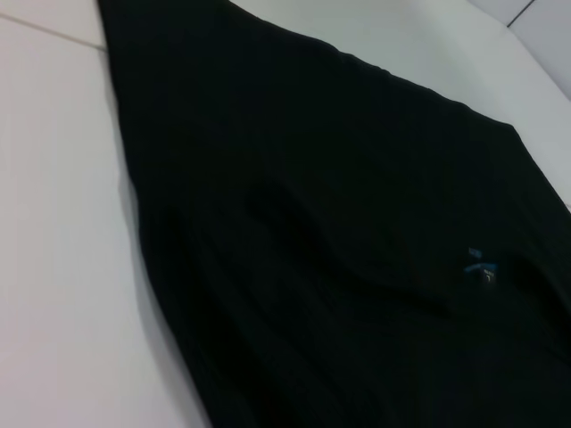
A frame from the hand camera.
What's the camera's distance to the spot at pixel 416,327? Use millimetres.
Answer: 303 mm.
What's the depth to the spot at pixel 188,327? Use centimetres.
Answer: 22.3 cm.
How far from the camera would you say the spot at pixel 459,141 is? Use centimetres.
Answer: 52.5 cm.
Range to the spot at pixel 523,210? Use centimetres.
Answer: 50.0 cm.
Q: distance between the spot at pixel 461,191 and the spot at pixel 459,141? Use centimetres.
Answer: 8.8 cm.
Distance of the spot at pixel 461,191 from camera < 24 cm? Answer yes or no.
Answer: No.
